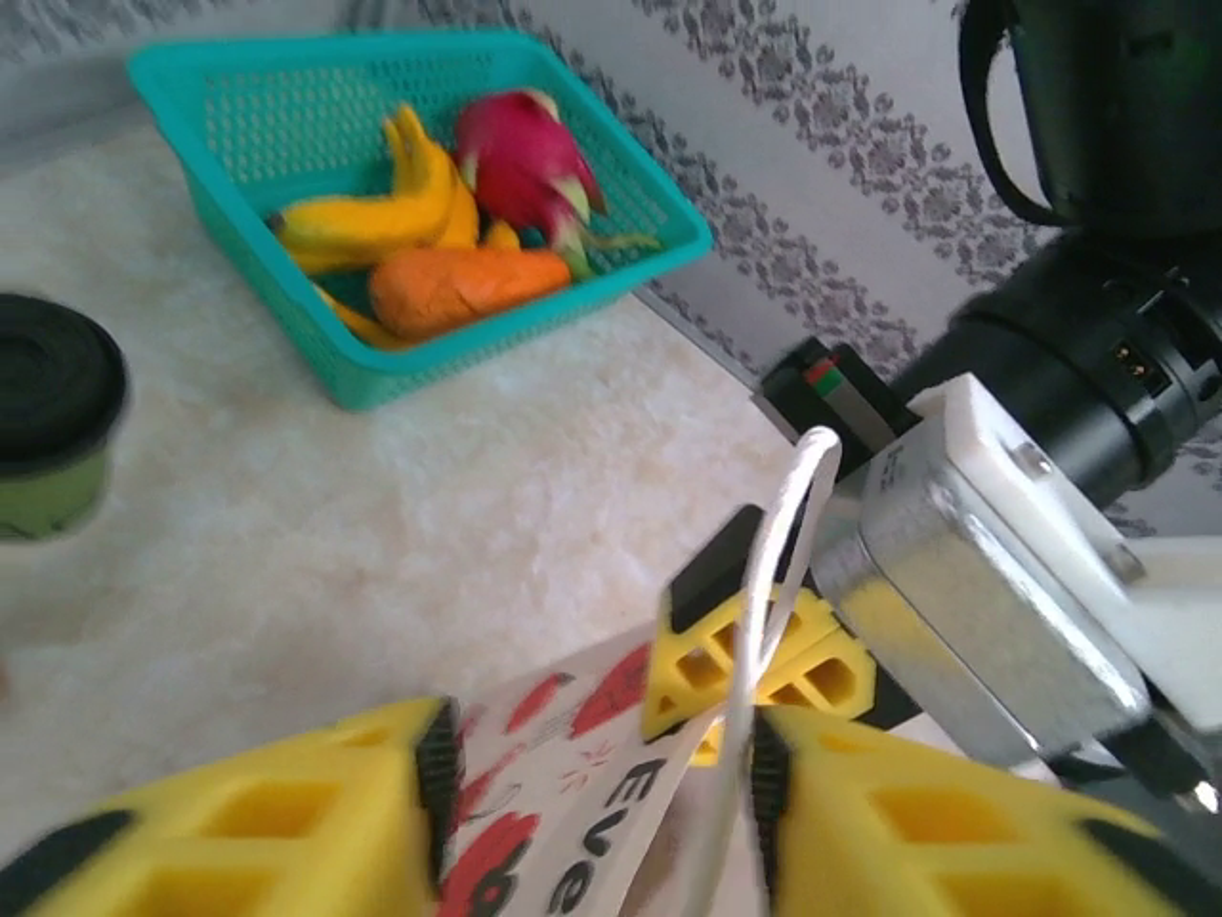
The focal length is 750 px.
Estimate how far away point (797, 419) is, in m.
0.160
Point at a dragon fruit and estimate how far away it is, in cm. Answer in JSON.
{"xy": [516, 163], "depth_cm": 58.3}
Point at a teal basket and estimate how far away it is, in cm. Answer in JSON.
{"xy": [249, 125], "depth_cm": 51.3}
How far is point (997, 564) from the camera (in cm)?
9.6
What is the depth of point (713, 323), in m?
0.782
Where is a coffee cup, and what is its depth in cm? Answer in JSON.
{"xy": [48, 421], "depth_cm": 29.5}
